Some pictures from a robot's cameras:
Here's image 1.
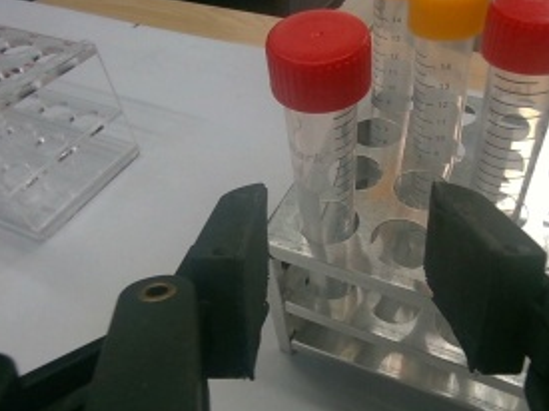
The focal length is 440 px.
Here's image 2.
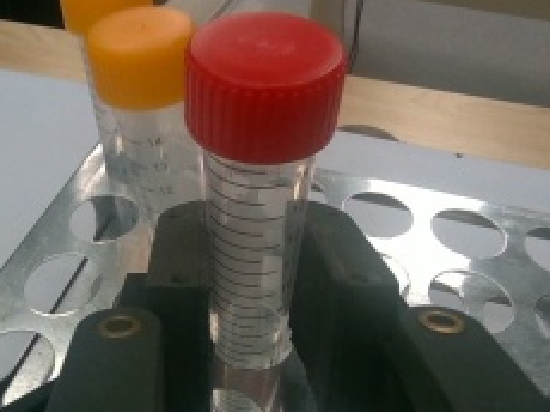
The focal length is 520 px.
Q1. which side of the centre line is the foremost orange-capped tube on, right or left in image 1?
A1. right

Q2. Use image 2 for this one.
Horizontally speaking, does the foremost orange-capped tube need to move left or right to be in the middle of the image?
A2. right

